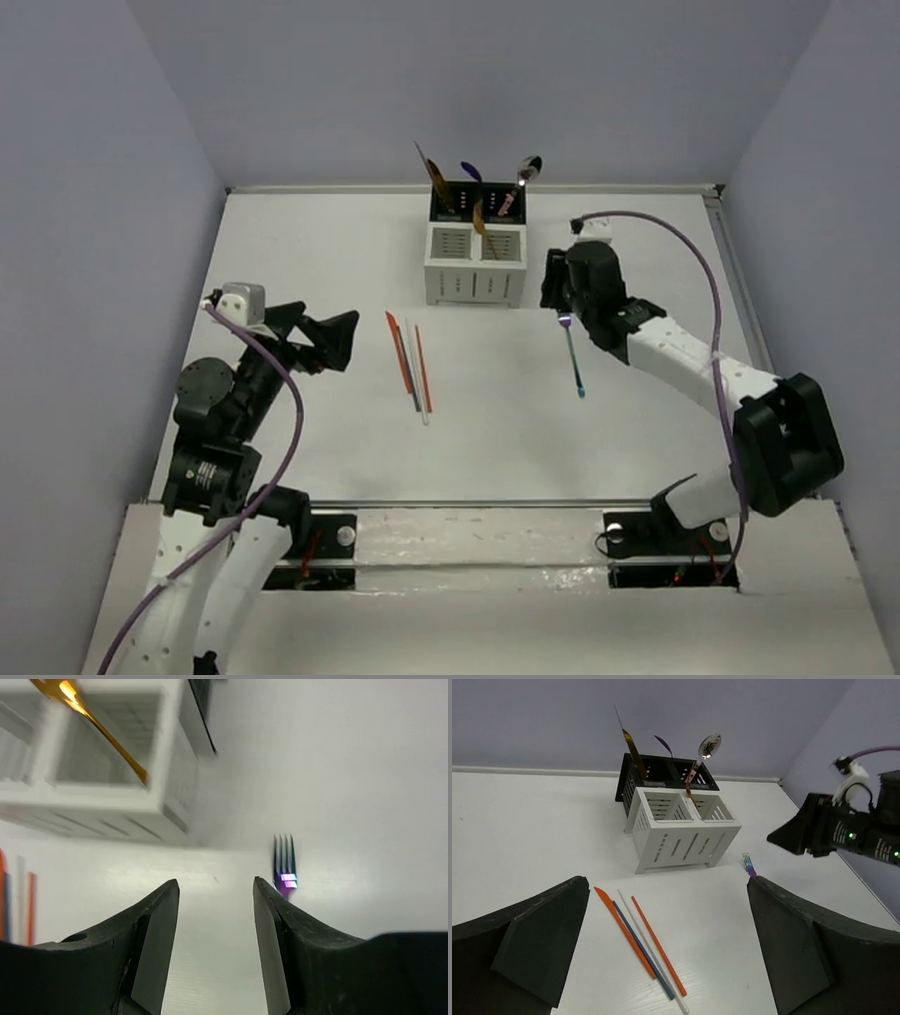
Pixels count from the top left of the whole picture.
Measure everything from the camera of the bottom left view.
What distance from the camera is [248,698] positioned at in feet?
1.078

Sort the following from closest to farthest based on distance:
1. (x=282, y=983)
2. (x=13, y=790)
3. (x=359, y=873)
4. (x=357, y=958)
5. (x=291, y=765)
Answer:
1. (x=357, y=958)
2. (x=282, y=983)
3. (x=13, y=790)
4. (x=359, y=873)
5. (x=291, y=765)

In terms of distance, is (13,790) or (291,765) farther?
(291,765)

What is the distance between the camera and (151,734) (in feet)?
0.789

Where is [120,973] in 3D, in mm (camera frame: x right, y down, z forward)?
(-26, 31, 68)

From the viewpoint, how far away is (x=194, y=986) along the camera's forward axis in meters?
0.279

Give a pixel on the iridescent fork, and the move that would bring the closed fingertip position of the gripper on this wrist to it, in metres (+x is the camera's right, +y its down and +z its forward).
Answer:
(284, 864), offset (0.066, -0.003, 0.137)

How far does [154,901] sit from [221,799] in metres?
0.216

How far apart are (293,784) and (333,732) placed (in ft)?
0.250

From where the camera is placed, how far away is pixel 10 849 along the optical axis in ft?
1.103

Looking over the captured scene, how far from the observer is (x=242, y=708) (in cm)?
32.7

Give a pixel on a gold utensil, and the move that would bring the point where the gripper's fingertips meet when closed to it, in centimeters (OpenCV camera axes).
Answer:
(105, 735), offset (-8.8, -10.8, 6.5)

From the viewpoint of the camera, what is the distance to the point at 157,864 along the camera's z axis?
0.307 m

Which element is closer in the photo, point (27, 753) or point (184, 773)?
point (184, 773)

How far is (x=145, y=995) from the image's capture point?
0.289 feet

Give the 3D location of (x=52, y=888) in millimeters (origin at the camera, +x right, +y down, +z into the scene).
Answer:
(-202, 46, 320)

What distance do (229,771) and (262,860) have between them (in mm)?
108

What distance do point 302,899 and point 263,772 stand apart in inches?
5.69

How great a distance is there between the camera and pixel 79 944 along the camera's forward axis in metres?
0.065
